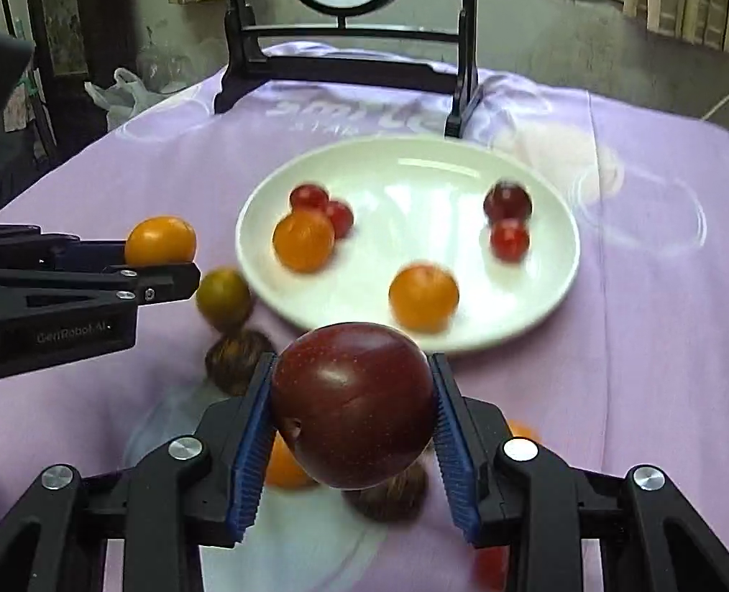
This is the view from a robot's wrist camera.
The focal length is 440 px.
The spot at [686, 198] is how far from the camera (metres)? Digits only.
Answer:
0.359
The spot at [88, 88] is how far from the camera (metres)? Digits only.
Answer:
1.076
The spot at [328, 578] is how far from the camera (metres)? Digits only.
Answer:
0.181
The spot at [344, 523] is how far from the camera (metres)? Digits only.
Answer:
0.202
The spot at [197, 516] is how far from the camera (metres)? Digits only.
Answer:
0.063
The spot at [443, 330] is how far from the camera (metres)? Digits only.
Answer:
0.276
